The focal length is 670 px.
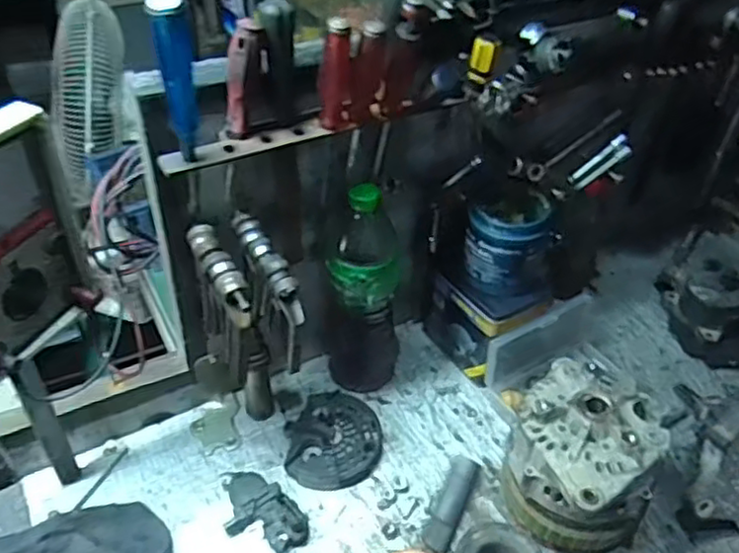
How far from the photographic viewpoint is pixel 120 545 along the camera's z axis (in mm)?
639

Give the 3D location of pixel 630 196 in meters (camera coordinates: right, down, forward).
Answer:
(0.367, -0.113, 0.942)

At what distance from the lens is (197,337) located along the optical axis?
0.712 metres

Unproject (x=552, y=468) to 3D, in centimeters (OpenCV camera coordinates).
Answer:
(16.3, 17.1, 59.5)

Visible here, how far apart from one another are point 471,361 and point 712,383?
0.311 m

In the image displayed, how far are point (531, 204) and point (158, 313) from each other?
0.433 m

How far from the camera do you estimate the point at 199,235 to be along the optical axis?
1.985 feet

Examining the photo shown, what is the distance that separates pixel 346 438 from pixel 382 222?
248 millimetres

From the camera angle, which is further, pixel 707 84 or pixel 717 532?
pixel 707 84

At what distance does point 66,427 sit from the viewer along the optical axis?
70.1 cm

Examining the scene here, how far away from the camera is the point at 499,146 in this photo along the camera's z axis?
0.736 m

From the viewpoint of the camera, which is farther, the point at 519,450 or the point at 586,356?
the point at 586,356

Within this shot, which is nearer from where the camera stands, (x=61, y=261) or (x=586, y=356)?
(x=61, y=261)

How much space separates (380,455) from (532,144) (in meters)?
0.396

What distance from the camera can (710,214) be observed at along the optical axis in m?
1.088

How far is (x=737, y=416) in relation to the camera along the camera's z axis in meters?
0.655

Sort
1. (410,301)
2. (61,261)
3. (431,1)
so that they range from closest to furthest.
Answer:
(61,261)
(431,1)
(410,301)

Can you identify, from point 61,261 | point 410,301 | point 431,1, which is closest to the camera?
point 61,261

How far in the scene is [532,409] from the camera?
0.637 m

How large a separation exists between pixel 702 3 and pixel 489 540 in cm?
63.5

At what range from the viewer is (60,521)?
66.1 centimetres

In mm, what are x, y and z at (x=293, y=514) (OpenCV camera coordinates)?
(-75, 236, 661)

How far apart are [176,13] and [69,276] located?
233 millimetres
